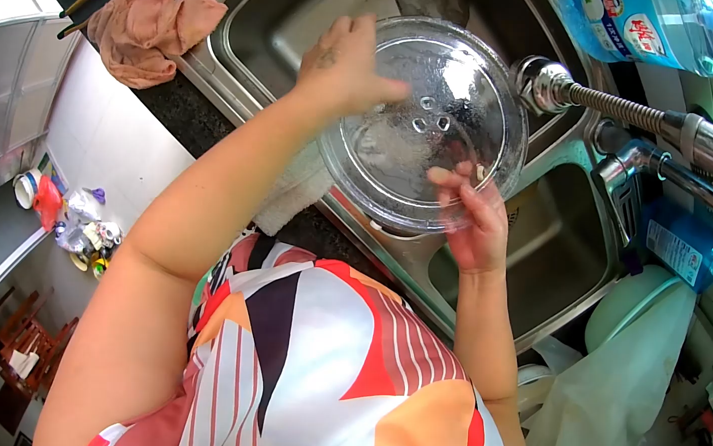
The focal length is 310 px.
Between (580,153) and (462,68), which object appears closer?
(462,68)

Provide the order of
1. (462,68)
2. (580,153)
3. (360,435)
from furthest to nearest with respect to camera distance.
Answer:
(580,153) > (462,68) > (360,435)

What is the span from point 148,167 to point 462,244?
151.0 centimetres

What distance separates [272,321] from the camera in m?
0.177

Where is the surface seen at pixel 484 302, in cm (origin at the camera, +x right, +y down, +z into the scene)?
(15.2, 9.3, 33.3)

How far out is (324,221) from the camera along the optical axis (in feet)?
1.302

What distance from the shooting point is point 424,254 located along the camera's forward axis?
434 millimetres

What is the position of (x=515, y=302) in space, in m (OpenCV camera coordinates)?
(0.340, 0.168, 0.582)

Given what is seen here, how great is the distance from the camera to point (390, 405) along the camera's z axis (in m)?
0.167

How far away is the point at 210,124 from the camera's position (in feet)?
1.097

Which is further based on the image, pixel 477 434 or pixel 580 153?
pixel 580 153

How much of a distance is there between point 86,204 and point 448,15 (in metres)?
1.878

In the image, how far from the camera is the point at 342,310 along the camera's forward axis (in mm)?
214

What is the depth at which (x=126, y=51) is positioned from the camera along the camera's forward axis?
0.260 meters

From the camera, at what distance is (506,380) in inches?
12.45

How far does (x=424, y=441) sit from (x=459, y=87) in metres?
0.332

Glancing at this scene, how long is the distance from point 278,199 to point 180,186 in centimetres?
16.0

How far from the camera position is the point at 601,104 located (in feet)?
0.541

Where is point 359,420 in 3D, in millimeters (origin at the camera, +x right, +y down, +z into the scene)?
(3, 114, 153)

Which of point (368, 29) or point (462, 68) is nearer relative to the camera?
point (368, 29)

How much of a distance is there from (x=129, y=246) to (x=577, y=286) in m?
0.726

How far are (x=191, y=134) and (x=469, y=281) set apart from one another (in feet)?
1.272

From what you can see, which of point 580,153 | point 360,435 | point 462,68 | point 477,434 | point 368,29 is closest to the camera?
point 360,435
